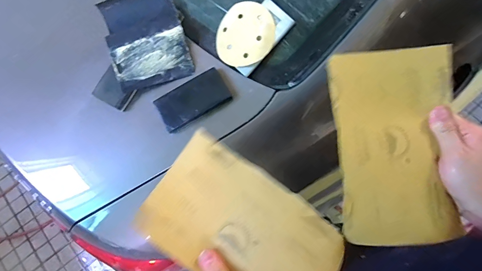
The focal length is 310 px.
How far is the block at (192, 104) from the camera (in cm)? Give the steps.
Endpoints: (161, 117), (224, 81)
Actual span ≈ 13.9 cm
Span in the image = sqrt((224 - 161)^2 + (117 - 81)^2) = 73 px
Depth = focal length * actual span / span in the image = 310 * 13.9 / 73 = 59.0 cm
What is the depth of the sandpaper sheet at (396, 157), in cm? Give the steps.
Endpoints: (388, 50), (406, 245)
Actual span ≈ 23.3 cm
Span in the image = sqrt((406 - 388)^2 + (245 - 50)^2) = 196 px
Depth = focal length * actual span / span in the image = 310 * 23.3 / 196 = 36.9 cm
